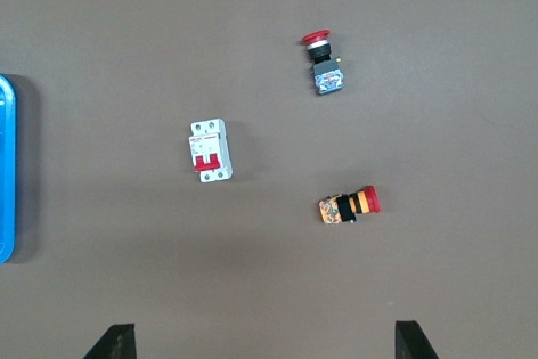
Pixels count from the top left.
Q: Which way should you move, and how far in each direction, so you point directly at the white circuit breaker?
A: 3.5 inches left, 1.7 inches up
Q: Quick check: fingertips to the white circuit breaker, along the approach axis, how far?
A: 15.1 inches
